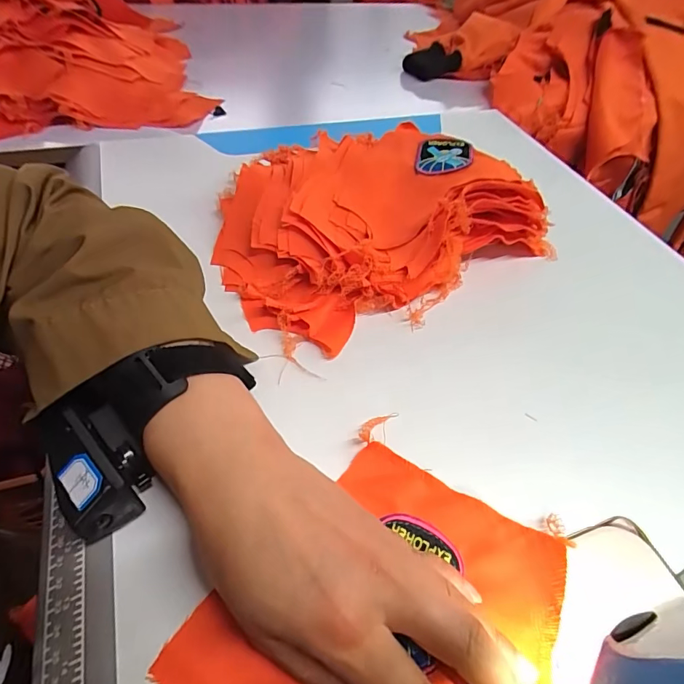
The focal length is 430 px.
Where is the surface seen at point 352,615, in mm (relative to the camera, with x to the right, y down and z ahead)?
(4, 101, 159)

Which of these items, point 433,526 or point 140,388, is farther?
point 433,526

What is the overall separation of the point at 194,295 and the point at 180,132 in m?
0.322

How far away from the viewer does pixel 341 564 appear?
0.552ft

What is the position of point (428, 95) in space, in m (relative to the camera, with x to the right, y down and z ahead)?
(0.126, -0.361, 0.632)

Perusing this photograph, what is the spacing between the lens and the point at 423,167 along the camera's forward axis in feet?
1.236

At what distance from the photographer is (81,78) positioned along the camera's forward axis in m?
0.484

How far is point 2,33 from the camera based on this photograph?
0.471 meters

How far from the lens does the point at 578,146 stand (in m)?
0.645

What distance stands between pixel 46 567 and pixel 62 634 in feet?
0.120

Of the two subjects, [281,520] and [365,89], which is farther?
[365,89]

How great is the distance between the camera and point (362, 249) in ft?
1.035

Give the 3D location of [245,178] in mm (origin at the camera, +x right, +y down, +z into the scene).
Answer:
(-85, -143, 378)

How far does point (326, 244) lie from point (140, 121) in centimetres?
32.4

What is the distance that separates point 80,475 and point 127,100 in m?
0.458

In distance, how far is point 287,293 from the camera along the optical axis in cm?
32.2

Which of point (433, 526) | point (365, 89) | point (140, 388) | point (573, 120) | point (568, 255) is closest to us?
point (140, 388)

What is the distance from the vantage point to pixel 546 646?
0.197 metres

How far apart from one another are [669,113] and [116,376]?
32.97 inches

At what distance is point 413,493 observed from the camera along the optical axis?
9.45 inches

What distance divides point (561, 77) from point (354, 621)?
759 mm

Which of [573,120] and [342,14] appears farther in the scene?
[342,14]

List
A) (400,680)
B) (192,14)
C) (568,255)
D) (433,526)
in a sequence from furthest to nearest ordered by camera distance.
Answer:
(192,14)
(568,255)
(433,526)
(400,680)
